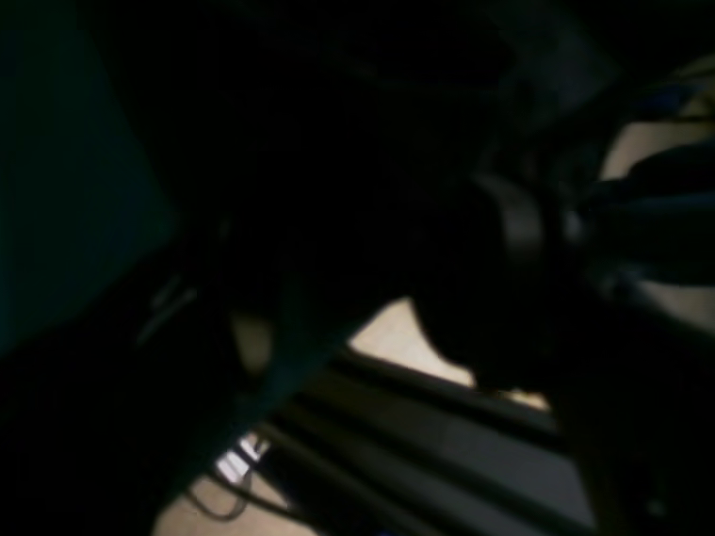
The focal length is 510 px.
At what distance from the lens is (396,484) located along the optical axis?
0.225 m

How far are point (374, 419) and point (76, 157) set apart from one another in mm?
196

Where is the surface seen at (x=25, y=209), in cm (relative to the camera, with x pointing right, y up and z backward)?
(-6.5, 1.1, -10.4)

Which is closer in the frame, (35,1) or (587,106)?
(35,1)

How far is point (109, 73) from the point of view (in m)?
0.110

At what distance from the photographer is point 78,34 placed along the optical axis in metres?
0.106

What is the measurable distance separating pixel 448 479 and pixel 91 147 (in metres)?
0.182

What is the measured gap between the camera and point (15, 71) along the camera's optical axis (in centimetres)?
10.1

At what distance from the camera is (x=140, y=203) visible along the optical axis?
4.59 inches

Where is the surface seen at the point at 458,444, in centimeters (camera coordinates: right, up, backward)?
(4.6, -8.0, -23.1)

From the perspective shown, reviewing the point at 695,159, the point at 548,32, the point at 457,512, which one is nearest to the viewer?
the point at 548,32

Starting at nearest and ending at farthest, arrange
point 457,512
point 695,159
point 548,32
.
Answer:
point 548,32 → point 457,512 → point 695,159

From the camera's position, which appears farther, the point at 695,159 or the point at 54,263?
the point at 695,159

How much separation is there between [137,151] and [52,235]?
0.080 feet

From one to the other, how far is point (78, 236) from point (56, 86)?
0.030m

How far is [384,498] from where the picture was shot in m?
0.225

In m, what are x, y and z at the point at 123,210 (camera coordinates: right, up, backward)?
(-0.051, 0.013, -0.115)

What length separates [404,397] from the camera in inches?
10.71

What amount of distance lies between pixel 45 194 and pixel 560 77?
0.139 metres

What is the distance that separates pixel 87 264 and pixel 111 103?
0.035 m

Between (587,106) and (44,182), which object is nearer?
(44,182)

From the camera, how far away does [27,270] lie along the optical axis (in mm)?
105

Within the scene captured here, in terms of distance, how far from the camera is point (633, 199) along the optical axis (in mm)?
882
